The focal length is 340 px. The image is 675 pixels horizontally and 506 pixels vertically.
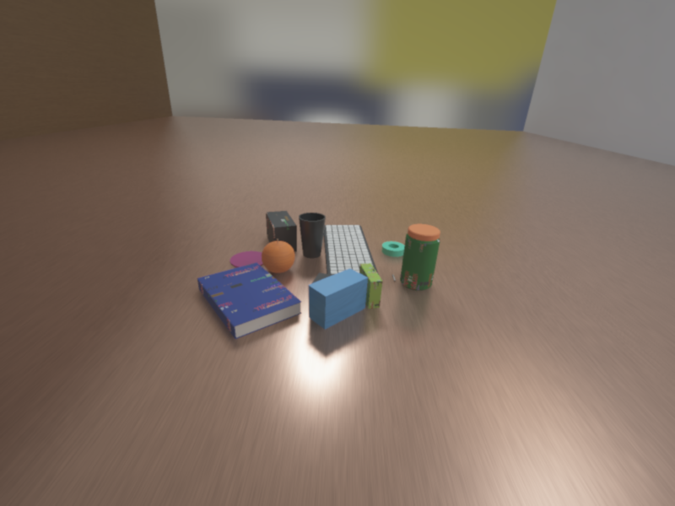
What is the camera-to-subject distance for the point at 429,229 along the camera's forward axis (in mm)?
787

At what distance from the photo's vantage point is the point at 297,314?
0.713m

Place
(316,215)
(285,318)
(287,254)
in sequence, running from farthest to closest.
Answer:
(316,215) > (287,254) > (285,318)

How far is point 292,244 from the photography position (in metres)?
0.975

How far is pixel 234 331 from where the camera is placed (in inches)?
24.86

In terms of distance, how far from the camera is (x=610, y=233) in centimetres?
123.3

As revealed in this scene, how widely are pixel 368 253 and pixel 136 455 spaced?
26.69 inches

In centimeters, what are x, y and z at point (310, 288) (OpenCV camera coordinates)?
(-5.4, 7.1, 67.4)

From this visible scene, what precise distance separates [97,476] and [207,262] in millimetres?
559

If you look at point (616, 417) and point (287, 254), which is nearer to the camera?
point (616, 417)

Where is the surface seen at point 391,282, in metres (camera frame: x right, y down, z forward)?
(0.134, 0.073, 0.853)

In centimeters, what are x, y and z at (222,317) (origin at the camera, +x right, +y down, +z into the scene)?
(-22.8, 12.8, 67.6)

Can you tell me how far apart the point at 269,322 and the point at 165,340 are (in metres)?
0.189

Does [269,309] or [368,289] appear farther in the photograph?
[368,289]

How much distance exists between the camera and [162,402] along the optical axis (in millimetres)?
505

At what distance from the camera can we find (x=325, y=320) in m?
0.665

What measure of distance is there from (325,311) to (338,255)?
302 mm

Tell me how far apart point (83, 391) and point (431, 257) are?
68.3 centimetres

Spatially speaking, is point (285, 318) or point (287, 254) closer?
point (285, 318)

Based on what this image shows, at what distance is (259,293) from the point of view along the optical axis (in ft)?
2.395

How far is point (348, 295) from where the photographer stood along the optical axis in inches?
27.11

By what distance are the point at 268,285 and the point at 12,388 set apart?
1.436 ft

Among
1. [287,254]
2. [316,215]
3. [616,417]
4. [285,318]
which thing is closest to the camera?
[616,417]
